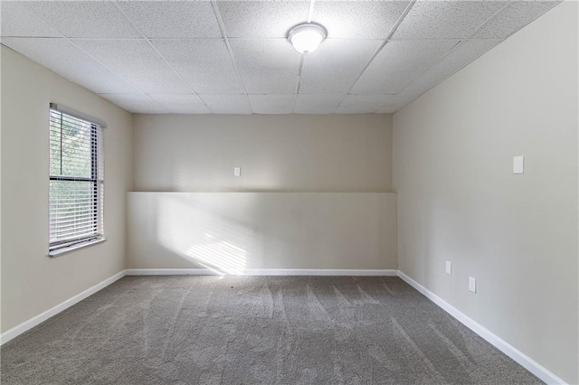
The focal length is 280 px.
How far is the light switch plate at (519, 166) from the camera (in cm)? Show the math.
Endpoints: (518, 155), (518, 174)
Actual span ≈ 12.8 cm
Span in pixels = 174 − 155 = 19 px
Depth = focal length × actual span / span in pixels = 280 × 12.8 / 19 = 188.6 cm
